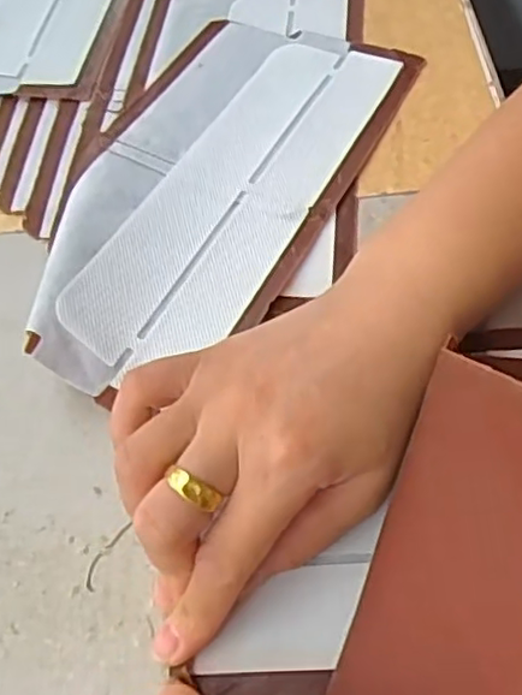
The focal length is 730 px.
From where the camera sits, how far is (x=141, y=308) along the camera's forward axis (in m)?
0.310

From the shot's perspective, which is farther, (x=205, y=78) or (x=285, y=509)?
(x=205, y=78)

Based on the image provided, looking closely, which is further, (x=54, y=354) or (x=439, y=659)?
(x=54, y=354)

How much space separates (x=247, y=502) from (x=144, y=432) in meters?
0.041

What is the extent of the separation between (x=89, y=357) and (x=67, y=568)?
3.10 inches

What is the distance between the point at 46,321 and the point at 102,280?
0.030m

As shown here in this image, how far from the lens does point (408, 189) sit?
338 mm

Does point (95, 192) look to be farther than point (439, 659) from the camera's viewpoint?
Yes

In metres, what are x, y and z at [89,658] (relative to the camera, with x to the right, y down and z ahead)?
(-0.056, 0.101, 0.251)

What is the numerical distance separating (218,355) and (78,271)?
9.1 cm

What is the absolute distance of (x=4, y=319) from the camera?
1.077 feet

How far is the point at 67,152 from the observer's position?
37.5 cm

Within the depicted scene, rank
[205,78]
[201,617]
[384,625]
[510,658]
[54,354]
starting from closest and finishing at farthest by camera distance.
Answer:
[510,658], [384,625], [201,617], [54,354], [205,78]

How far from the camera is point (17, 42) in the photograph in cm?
41.4

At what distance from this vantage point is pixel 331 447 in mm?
223

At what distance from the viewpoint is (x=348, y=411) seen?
0.745ft

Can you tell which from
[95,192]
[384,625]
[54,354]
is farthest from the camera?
[95,192]

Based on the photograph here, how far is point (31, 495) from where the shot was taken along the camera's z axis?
0.931 ft

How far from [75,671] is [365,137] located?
0.859 ft

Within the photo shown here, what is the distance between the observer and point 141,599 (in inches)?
10.17

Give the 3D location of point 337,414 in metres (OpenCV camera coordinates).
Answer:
(0.024, 0.020, 0.227)

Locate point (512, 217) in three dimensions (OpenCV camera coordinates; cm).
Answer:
(9.2, -4.8, 25.8)

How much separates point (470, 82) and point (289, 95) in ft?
0.317
